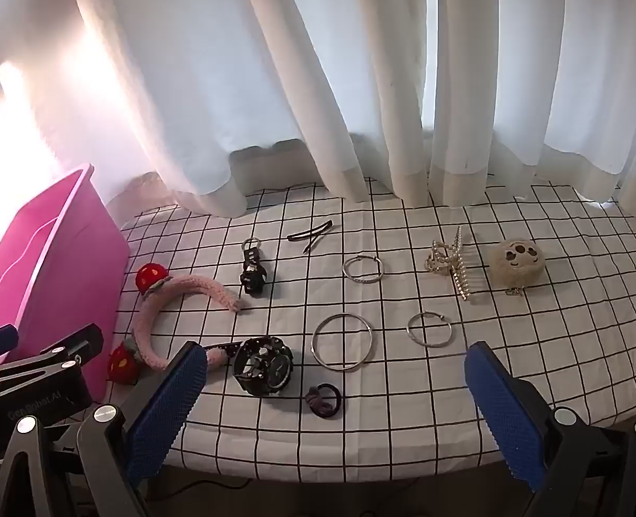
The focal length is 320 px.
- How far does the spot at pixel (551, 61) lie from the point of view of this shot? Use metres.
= 0.273
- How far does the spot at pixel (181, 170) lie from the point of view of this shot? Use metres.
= 0.446
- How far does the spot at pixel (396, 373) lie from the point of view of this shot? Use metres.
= 0.330
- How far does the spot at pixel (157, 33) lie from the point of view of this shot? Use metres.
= 0.307
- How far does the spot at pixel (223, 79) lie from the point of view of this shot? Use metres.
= 0.419
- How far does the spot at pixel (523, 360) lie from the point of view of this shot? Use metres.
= 0.301
